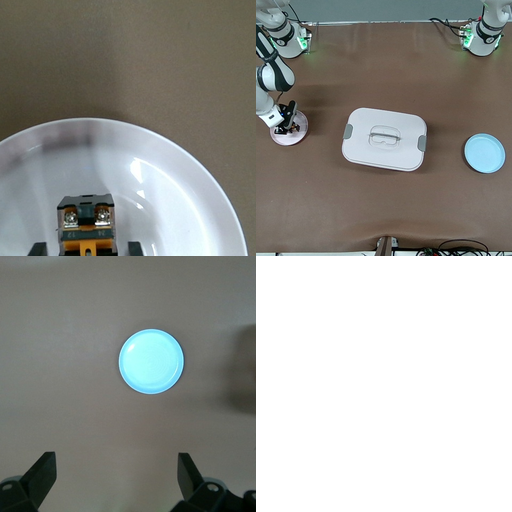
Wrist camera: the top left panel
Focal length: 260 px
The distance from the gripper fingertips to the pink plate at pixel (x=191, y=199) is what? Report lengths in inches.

2.9

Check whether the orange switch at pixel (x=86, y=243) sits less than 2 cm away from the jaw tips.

no

